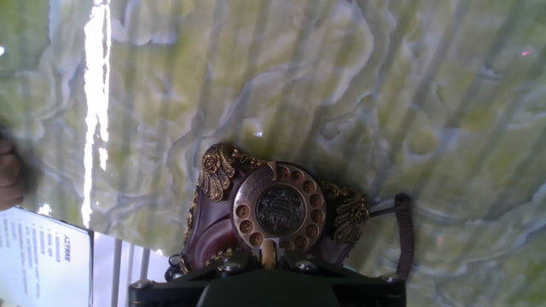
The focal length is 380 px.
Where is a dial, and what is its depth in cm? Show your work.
Location: (280, 209)
Opposite edges: (234, 204), (325, 207)
Size in the image = sqrt((325 - 234)^2 + (207 - 204)^2) = 91 px
Actual size: about 8.1 cm
Distance from the camera = focal length * actual size / size in the image = 380 * 8.1 / 91 = 33.8 cm
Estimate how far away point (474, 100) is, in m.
0.35
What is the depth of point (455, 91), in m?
0.35
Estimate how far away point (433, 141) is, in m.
0.37
